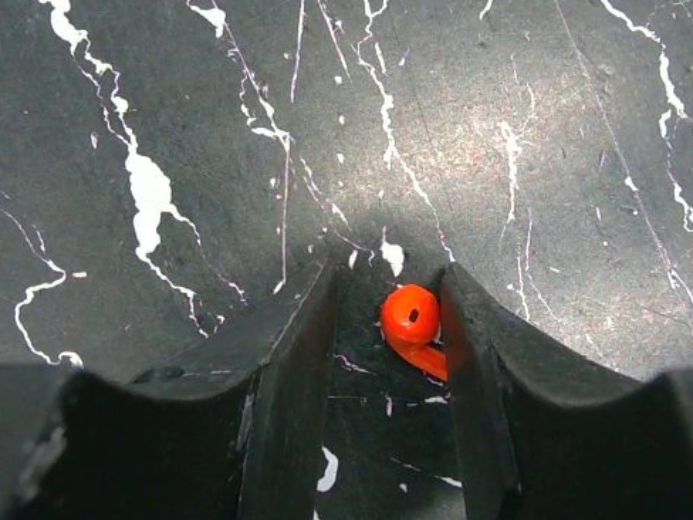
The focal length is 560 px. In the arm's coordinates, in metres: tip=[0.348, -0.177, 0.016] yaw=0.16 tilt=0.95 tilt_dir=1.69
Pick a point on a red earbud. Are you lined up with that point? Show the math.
Red earbud: at (408, 316)
Going straight down, the gripper lands at: (386, 276)
Offset right in the image ≈ 0.005 m
Offset up in the image ≈ -0.009 m
Image right, in the arm's axes = (cos(yaw), sin(yaw)) = (cos(0.16), sin(0.16)) = (0.987, 0.159)
Image up, in the arm's axes = (-sin(yaw), cos(yaw)) = (-0.159, 0.987)
Move = offset right * image right + offset up * image up = 0.005 * (0.987, 0.159) + (-0.009) * (-0.159, 0.987) = (0.006, -0.008) m
New position = tip + move = (0.348, -0.177) + (0.006, -0.008) = (0.354, -0.185) m
Length of the move = sqrt(0.006^2 + (-0.008)^2) = 0.010 m
Lined up (within 0.02 m)? 0.010 < 0.02, so yes
